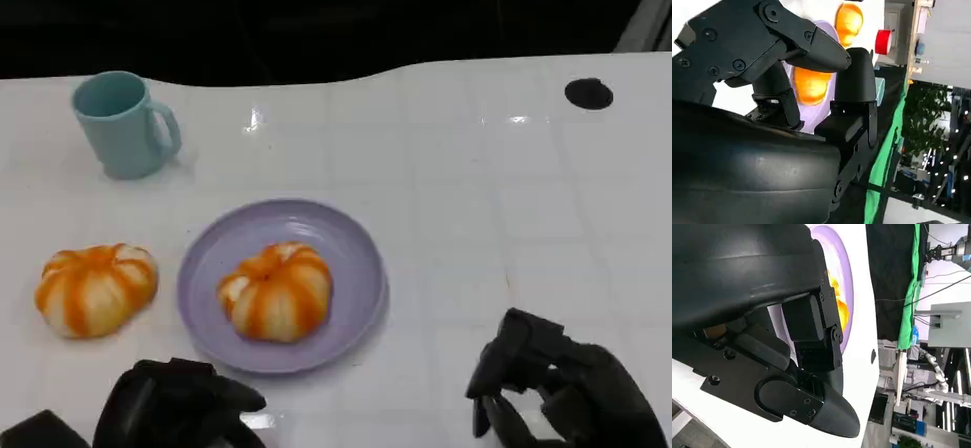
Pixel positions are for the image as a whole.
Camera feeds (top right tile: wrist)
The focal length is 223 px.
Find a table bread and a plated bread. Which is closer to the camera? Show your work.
Table bread: at (849, 18), depth ≈ 46.0 cm
Plated bread: at (811, 83), depth ≈ 35.2 cm
Comparison: 35.2 < 46.0
Closer: plated bread
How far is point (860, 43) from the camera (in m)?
0.687
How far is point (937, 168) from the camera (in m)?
5.286
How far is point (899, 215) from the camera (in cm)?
172.9
